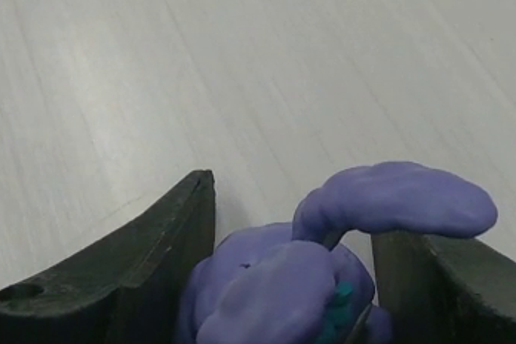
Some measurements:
the purple bunny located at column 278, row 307 distance from viewpoint (cm) ... 8.4
